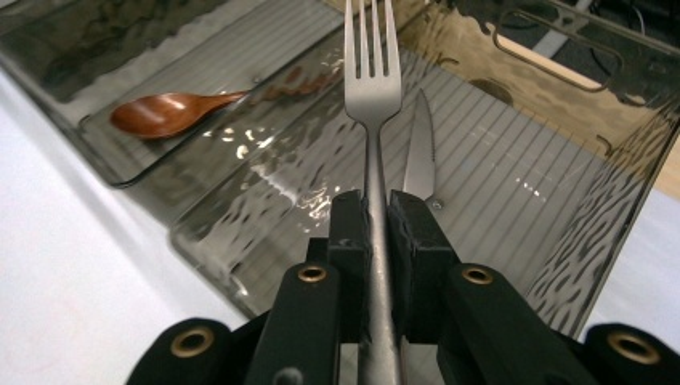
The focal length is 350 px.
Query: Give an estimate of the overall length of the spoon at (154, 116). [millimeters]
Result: 77 mm.
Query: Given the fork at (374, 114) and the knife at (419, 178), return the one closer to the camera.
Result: The fork.
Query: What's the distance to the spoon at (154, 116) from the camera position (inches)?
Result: 10.0 in.
